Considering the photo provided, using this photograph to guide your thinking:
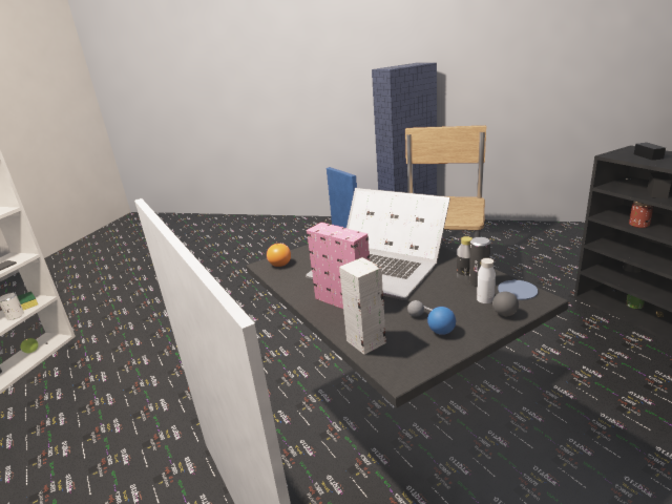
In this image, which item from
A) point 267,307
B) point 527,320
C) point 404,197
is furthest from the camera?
point 267,307

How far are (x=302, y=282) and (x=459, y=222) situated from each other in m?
1.127

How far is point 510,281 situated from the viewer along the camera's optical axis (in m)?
1.312

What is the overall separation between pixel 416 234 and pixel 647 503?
105.4 cm

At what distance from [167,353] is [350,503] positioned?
1.239m

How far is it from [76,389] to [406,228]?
1.688 meters

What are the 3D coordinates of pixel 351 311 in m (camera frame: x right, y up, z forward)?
(0.035, -0.137, 1.069)

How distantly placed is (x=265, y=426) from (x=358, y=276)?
1.214 feet

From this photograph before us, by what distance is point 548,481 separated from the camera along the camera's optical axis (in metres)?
1.475

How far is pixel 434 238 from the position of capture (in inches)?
57.27

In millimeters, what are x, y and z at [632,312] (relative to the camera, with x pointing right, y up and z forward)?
(1422, -289, 2217)

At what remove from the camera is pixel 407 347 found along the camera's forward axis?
1095 mm

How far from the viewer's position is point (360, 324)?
1052 millimetres

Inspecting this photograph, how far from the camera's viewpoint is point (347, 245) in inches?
45.83

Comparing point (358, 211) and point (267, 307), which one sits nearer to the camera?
point (358, 211)

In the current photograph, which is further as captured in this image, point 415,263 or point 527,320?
point 415,263

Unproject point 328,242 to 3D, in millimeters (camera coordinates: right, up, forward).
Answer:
(-21, 26, 1205)

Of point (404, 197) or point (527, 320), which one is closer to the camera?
point (527, 320)

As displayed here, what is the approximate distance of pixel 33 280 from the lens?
238.2 centimetres

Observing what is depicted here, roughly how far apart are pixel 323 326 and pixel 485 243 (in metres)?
0.492

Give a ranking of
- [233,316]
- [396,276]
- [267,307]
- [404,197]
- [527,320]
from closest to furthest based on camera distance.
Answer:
[233,316] < [527,320] < [396,276] < [404,197] < [267,307]

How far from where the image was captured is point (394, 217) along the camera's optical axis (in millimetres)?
1534

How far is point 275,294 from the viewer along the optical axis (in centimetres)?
140.3
